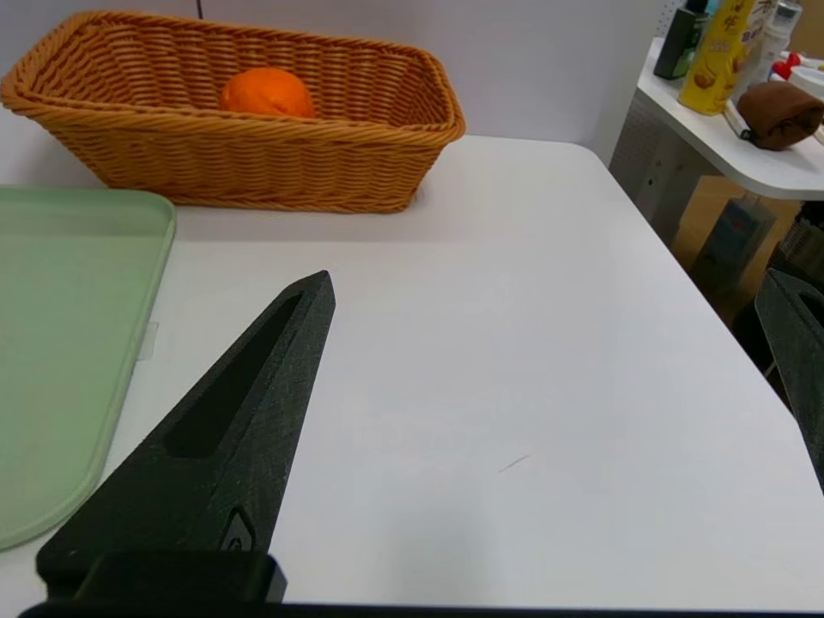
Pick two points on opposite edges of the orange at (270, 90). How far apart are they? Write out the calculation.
Physical span ≈ 6.1 cm
Edge pixels: (224, 87), (310, 94)
Span in the image = √((310 - 224)² + (94 - 87)²) = 86 px
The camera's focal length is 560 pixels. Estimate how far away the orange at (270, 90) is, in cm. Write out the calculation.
Depth = focal length · physical span / span in the image = 560 · 6.1 / 86 = 39.7 cm
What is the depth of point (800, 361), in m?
0.102
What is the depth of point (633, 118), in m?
1.000
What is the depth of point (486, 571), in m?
0.257
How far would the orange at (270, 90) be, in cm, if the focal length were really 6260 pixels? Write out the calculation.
Depth = focal length · physical span / span in the image = 6260 · 6.1 / 86 = 444.0 cm
